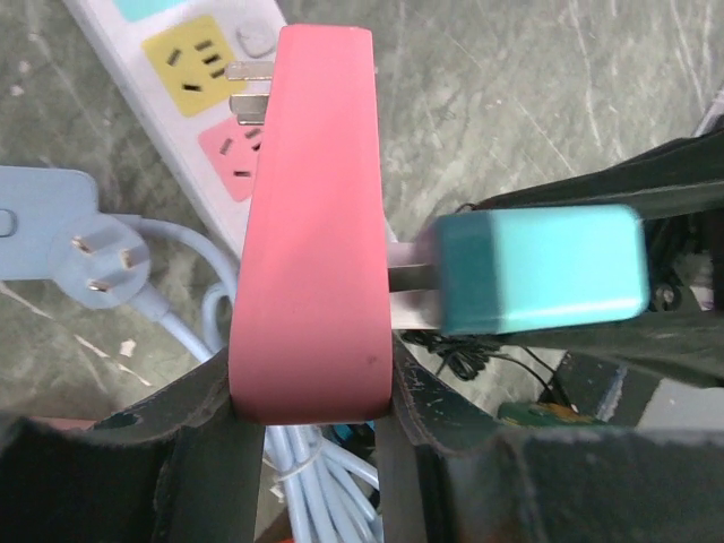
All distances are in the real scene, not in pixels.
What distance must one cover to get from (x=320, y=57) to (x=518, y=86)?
23.7 centimetres

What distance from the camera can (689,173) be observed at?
0.107 meters

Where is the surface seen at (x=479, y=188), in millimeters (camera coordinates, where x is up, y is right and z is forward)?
(55, 77, 327)

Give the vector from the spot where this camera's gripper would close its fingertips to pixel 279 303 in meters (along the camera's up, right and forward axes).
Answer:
(0.012, -0.004, -0.058)

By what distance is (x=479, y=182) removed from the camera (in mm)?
327

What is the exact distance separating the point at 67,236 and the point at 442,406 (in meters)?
0.168

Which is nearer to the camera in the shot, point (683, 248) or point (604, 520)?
point (604, 520)

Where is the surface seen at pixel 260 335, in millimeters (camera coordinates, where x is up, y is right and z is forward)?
(-12, -18, 87)

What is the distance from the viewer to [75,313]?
0.217 metres

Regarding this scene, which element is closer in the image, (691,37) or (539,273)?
(539,273)

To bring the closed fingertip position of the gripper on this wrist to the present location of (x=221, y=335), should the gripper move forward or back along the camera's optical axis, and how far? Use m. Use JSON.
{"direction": "forward", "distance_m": 0.094}

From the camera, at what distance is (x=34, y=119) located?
0.672 feet

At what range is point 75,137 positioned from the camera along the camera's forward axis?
0.213m

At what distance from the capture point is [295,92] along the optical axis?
0.434 ft

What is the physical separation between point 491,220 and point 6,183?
18.0 centimetres

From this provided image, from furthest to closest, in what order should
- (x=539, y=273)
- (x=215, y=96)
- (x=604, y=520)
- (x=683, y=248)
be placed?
(x=683, y=248), (x=215, y=96), (x=539, y=273), (x=604, y=520)

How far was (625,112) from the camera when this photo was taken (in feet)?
1.297

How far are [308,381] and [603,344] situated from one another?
0.070 meters

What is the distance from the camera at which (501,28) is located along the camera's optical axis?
0.328 meters

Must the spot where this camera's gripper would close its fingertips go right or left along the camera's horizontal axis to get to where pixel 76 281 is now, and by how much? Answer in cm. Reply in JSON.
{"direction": "left", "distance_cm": 9.6}

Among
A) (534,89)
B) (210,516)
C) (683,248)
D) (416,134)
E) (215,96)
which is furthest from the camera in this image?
(683,248)

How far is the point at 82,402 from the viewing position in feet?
0.724

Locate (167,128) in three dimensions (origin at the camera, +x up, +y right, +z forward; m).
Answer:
(0.061, -0.082, 0.204)

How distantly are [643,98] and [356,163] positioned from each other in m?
0.389

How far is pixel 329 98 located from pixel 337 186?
34 millimetres

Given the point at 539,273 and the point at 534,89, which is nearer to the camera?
the point at 539,273

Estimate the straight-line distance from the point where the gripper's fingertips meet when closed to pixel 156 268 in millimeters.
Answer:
123
